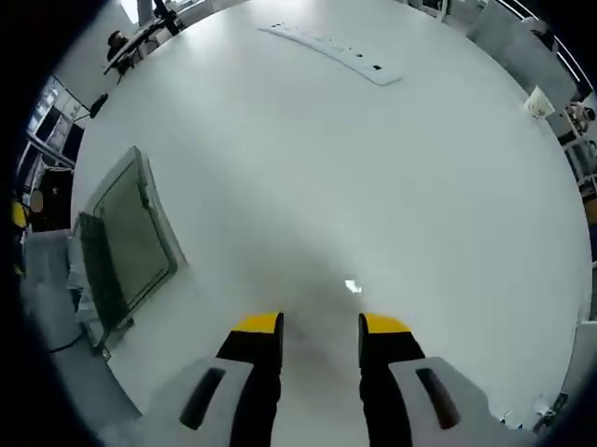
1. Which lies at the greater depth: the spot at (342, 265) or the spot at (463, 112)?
The spot at (463, 112).
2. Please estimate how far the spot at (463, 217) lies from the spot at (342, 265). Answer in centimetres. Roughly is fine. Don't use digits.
Twelve centimetres.
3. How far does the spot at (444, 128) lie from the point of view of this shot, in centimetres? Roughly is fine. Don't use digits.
Sixteen centimetres.
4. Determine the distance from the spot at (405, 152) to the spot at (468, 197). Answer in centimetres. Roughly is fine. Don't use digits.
Eight centimetres.
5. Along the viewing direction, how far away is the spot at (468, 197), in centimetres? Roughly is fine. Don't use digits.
Fourteen centimetres.
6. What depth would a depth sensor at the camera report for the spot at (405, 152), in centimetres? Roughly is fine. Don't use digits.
Fifteen centimetres.
